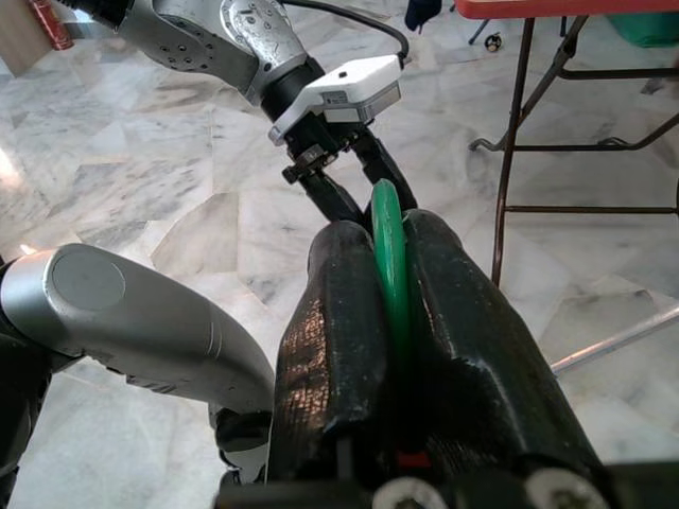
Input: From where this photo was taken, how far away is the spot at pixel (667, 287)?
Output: 1.025 m
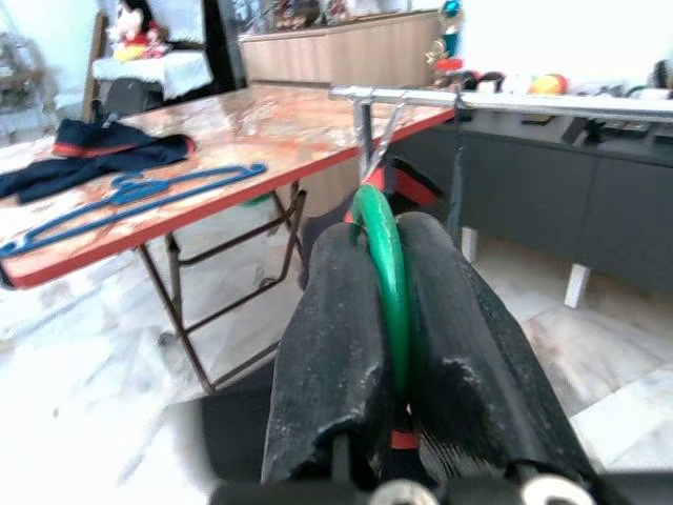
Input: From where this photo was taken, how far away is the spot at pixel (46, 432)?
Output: 1.151 m
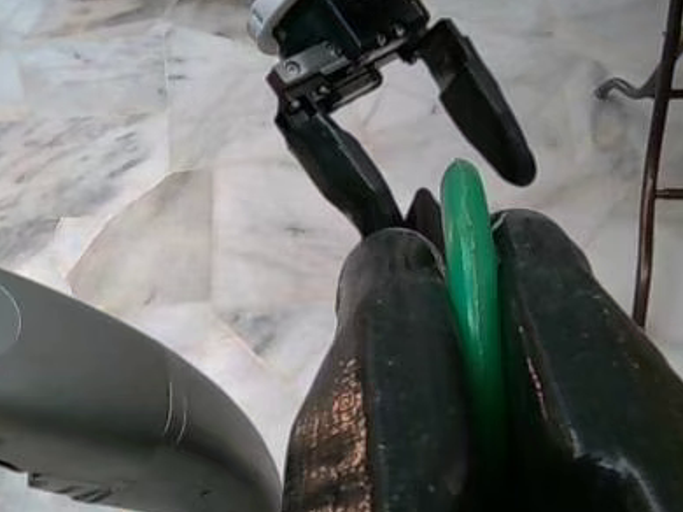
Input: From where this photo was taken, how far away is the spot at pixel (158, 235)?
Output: 1.267 m
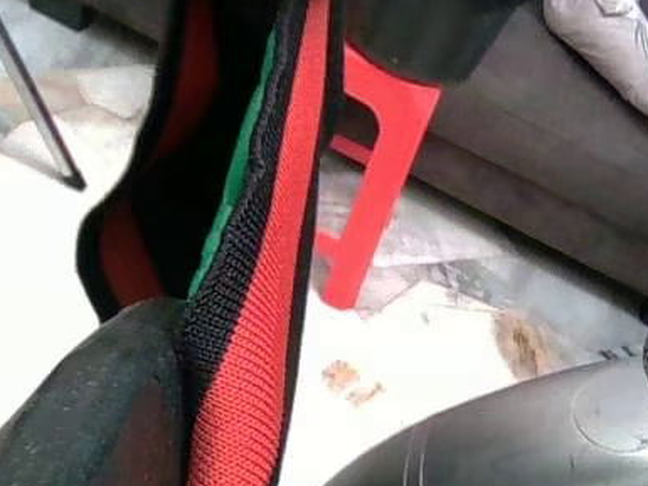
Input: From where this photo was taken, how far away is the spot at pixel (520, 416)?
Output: 0.337 m
